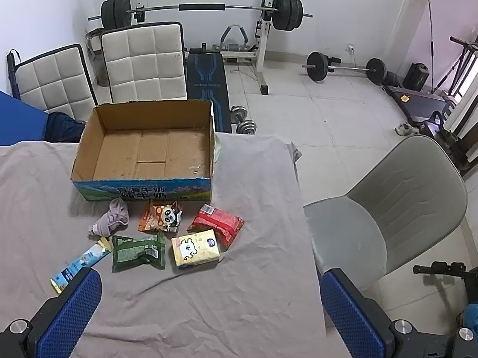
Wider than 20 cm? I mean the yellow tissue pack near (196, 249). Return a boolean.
False

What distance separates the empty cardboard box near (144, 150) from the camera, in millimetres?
Roughly 679 mm.

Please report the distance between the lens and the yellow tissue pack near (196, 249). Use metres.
0.52 m, roughly.

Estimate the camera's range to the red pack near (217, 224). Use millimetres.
Its depth is about 559 mm.

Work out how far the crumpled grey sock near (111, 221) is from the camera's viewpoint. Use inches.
Close to 22 in.

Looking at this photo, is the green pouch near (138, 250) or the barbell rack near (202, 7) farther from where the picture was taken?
the barbell rack

